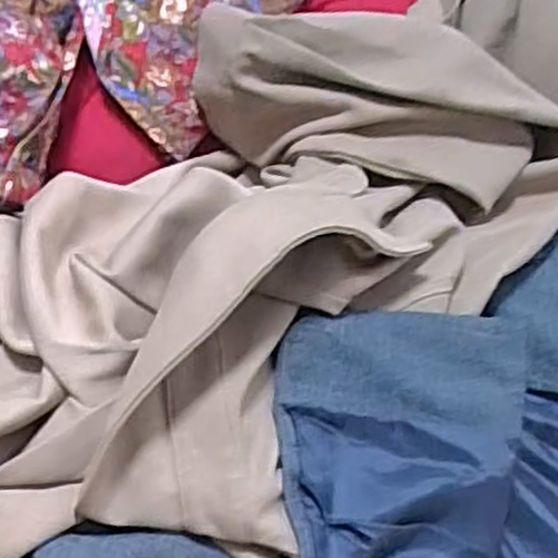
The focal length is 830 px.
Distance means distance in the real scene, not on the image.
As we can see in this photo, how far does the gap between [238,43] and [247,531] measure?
317 mm

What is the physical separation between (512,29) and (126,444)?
40.4cm

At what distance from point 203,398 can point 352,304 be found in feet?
0.37

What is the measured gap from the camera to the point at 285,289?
469 mm

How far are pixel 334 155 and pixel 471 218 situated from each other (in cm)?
9.9

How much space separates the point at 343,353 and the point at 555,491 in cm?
16.0

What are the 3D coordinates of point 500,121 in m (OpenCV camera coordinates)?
(0.144, -0.102, 0.560)

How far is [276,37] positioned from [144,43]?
106 mm

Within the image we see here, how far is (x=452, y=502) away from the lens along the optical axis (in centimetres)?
46.1

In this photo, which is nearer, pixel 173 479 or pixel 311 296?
pixel 173 479

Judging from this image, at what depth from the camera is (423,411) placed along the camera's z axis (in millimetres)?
475

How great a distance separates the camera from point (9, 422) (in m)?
0.41

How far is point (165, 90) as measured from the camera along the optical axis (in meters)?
0.61

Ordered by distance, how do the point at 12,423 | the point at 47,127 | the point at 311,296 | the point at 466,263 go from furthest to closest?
the point at 47,127 > the point at 466,263 > the point at 311,296 > the point at 12,423

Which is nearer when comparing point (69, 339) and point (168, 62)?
point (69, 339)

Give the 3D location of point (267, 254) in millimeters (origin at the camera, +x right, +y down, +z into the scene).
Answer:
(-6, -12, 425)

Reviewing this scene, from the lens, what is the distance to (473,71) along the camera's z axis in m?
0.56

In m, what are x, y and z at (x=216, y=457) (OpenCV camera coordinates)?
(-0.033, 0.093, 0.424)

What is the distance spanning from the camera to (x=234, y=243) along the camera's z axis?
44.5 cm

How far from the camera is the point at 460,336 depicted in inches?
19.20

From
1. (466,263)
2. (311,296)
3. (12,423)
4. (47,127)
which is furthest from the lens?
(47,127)

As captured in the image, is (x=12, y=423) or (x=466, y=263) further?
(x=466, y=263)

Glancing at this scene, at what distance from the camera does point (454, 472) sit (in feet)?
1.51
